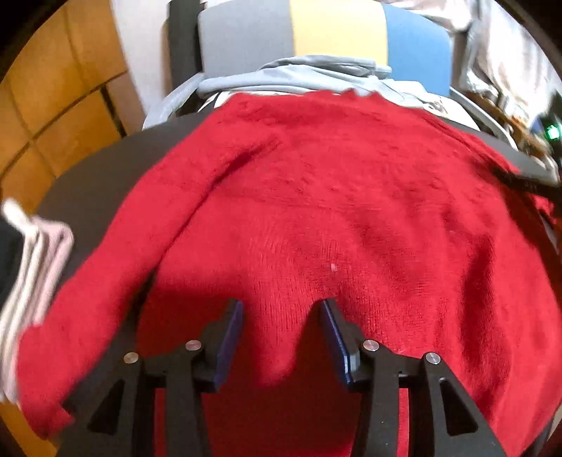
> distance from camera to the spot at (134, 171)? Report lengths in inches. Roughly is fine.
Estimated at 11in.
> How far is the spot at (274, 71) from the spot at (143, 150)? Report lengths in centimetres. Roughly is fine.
About 64cm.
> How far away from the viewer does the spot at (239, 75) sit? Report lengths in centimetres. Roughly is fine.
Approximately 67cm.
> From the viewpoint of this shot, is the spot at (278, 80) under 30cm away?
No
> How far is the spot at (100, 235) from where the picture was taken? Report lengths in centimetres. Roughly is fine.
That's 20cm.
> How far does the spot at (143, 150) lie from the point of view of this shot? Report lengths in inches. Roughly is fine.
It's about 12in away.
